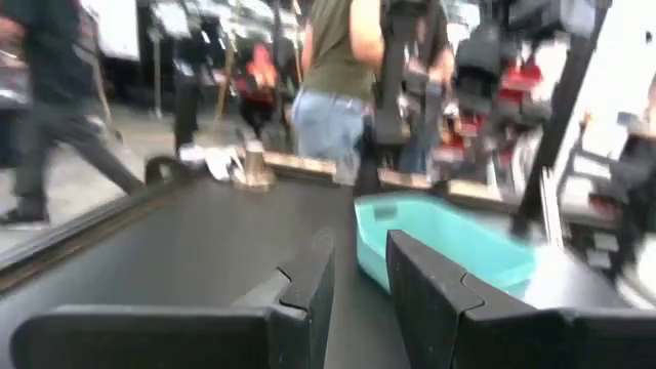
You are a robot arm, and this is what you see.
Input: What's the camera depth reading for the surface at x=145, y=279?
Options: 402 millimeters | 769 millimeters
Output: 402 millimeters
Input: Say the depth of the surface at x=58, y=199.
Options: 6085 millimeters | 2451 millimeters | 3862 millimeters
Output: 2451 millimeters
Input: Is the surface at x=402, y=294 out past 60 millimeters from the camera?
Options: Yes | No
Output: Yes
Input: which one closer to camera, the surface at x=340, y=186 or the surface at x=309, y=303?
Options: the surface at x=340, y=186 | the surface at x=309, y=303
Output: the surface at x=309, y=303
Input: Which of the surface at x=390, y=200 and the surface at x=246, y=274 is at the greater distance from the camera?
Options: the surface at x=390, y=200 | the surface at x=246, y=274
Output: the surface at x=390, y=200
Input: Any idea how far the surface at x=145, y=279 is from the surface at x=246, y=274?
Options: 121 millimeters | 236 millimeters
Output: 121 millimeters
